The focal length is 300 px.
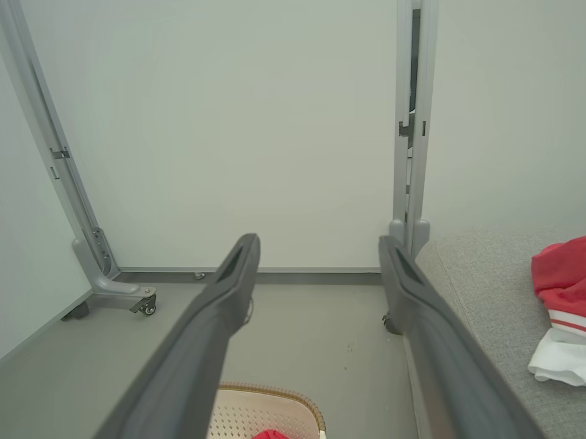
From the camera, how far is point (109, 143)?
88.1 centimetres

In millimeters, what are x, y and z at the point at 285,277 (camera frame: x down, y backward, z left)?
(193, -993, 22)

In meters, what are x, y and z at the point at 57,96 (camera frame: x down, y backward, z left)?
(-0.348, -0.847, 0.663)

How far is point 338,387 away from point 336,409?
4.9 cm

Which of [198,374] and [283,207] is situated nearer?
[198,374]

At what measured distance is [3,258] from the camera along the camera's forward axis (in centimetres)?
71.7

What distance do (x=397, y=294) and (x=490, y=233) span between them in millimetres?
484

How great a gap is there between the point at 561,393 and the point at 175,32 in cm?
92.9

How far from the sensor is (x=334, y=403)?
0.600 metres

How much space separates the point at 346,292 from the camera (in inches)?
35.77

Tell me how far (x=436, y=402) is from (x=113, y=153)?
1024 millimetres

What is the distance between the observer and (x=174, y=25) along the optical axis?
0.720m

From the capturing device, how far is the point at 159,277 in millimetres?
1082

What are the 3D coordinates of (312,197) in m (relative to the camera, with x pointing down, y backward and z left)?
(-0.062, -0.838, -0.055)

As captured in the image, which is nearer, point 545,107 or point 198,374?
point 198,374

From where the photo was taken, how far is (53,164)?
0.831 meters

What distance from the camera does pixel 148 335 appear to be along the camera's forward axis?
0.852 metres

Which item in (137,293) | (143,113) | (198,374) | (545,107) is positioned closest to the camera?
(198,374)

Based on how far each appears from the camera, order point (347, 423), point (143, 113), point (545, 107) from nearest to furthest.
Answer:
point (347, 423), point (545, 107), point (143, 113)

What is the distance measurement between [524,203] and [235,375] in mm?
829

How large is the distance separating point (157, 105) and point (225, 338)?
873mm

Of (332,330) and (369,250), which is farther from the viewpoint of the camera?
(369,250)

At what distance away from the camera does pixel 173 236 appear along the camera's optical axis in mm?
973
